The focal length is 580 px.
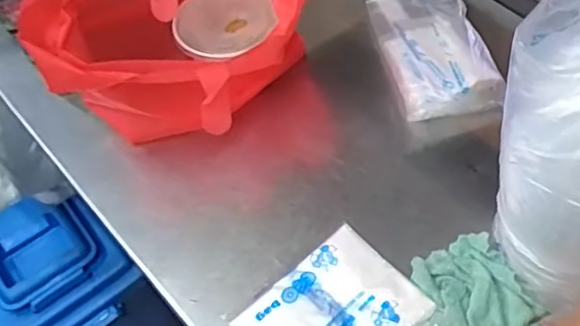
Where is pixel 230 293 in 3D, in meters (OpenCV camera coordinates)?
(-0.059, 0.136, 0.633)

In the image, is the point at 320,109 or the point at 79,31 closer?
the point at 79,31

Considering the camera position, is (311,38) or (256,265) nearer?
(256,265)

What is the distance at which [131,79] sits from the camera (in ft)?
2.161

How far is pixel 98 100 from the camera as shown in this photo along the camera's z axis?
722 millimetres

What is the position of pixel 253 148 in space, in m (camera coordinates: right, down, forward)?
(-0.041, -0.018, 0.738)

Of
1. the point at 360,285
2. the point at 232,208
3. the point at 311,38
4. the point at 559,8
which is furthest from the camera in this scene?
the point at 311,38

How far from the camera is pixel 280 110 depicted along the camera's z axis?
78.4 cm

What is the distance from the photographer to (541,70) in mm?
417

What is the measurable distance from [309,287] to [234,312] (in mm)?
80

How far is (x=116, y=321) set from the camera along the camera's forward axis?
1.139 m

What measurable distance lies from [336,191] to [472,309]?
0.661 ft

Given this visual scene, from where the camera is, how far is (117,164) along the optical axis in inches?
28.60

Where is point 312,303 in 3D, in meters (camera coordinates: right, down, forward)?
(0.025, 0.143, 0.600)

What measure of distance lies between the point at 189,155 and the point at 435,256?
31.8 centimetres

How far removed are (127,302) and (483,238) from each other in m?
0.771

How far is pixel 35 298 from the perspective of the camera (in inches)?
43.70

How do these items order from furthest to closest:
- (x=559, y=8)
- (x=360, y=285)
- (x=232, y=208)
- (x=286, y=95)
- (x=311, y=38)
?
(x=311, y=38)
(x=286, y=95)
(x=232, y=208)
(x=360, y=285)
(x=559, y=8)

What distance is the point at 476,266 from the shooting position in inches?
23.15

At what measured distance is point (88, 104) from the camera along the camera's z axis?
2.411 feet

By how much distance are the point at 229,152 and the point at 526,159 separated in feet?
1.286

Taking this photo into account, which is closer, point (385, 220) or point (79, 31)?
point (385, 220)

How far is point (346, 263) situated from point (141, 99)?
296mm
